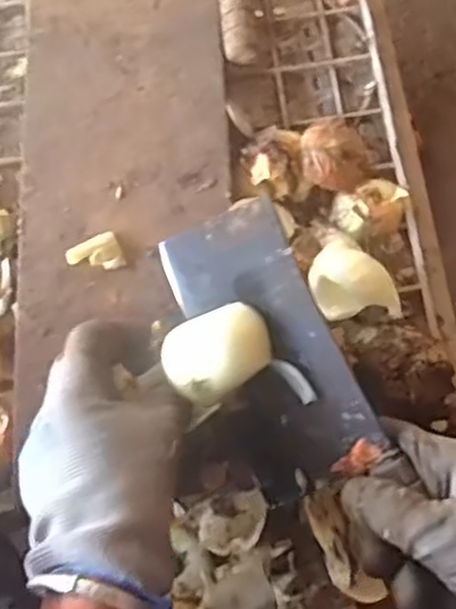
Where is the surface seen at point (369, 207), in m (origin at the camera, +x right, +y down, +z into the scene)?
(0.090, -0.062, 0.457)

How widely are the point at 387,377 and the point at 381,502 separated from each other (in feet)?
0.291

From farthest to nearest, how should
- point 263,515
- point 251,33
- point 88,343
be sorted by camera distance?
1. point 263,515
2. point 251,33
3. point 88,343

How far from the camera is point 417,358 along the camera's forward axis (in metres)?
0.401

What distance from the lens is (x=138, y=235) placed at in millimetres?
446

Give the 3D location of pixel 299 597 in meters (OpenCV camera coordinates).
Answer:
(0.056, 0.224, 0.586)

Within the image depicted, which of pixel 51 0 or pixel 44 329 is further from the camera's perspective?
pixel 51 0

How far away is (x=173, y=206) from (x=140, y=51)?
111 mm

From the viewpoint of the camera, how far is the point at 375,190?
1.513 ft

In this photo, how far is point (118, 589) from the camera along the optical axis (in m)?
0.314

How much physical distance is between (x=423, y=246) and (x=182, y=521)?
0.296 m

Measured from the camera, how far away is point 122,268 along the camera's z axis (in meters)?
0.443

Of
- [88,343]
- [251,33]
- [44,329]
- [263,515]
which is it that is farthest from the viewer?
[263,515]

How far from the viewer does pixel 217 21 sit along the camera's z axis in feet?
1.583

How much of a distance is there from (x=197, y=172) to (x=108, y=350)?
0.146 meters

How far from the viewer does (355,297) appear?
0.414m

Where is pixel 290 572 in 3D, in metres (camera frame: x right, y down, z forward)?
(0.049, 0.206, 0.589)

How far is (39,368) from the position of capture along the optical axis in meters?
0.435

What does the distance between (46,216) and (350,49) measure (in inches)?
9.36

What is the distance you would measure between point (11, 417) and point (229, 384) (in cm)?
14.2

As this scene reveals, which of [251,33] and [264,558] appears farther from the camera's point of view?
[264,558]

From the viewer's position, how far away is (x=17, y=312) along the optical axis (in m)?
0.447

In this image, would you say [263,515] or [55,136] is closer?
[55,136]
